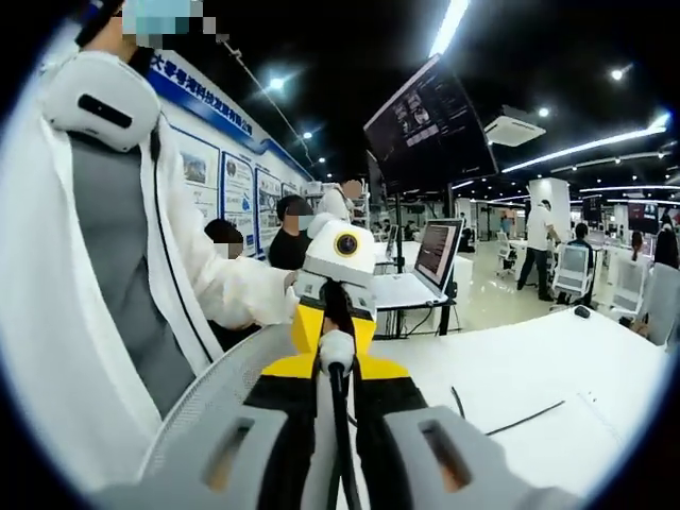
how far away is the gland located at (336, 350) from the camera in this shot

About 12.2cm

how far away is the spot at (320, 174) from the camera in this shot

About 505.0cm

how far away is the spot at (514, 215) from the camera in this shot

About 467.4cm

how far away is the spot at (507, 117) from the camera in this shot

About 185.2cm

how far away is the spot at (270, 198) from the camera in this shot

About 320.7cm

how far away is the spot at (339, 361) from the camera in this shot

About 11.6cm

